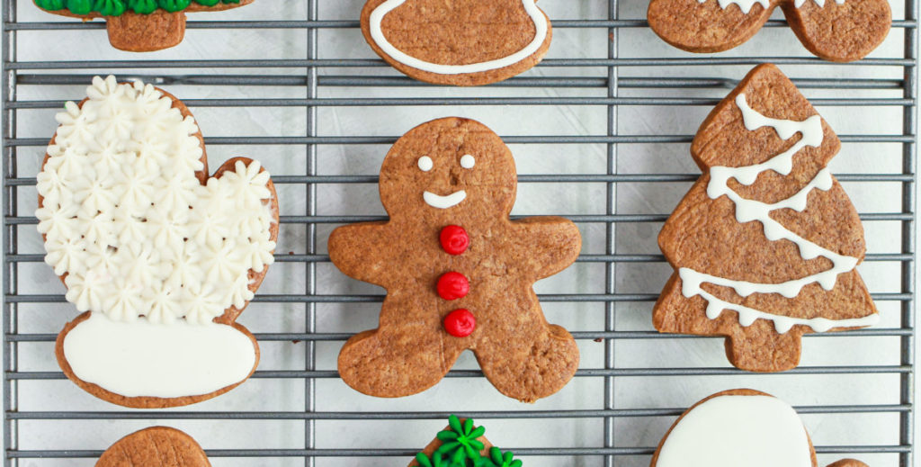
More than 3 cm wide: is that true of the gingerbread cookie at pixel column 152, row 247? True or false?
true
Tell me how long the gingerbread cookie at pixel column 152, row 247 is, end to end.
10.3 cm
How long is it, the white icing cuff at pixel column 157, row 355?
6.0 cm
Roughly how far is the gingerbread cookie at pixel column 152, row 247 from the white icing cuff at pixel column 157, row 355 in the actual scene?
3.4 cm
